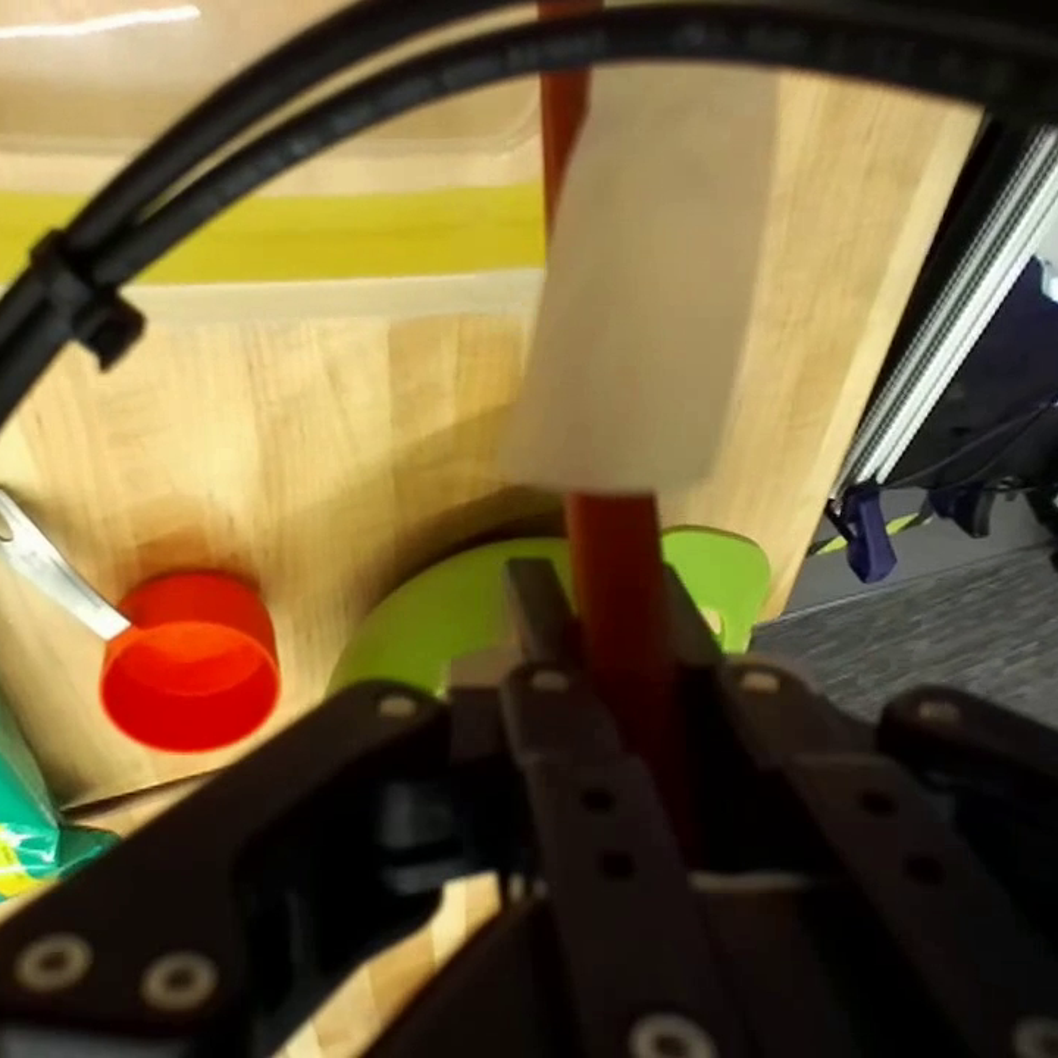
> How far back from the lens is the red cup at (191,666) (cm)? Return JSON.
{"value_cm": 46.3}
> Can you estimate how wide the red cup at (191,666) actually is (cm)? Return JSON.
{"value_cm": 7.2}
